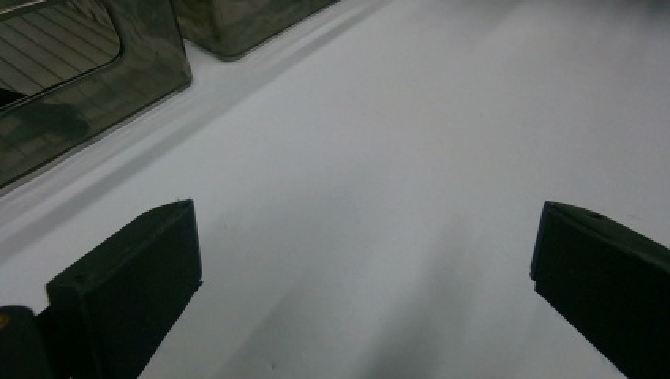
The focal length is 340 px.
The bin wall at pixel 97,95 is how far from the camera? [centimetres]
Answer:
That's 15.9 cm.
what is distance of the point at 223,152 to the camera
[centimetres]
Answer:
Depth: 17.1 cm.
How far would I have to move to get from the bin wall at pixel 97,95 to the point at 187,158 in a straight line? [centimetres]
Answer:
4.9 cm or so.
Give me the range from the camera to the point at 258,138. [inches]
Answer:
Depth: 7.0 in.
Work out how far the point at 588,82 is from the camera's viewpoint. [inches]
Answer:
Around 9.2 in.
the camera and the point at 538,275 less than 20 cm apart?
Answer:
Yes
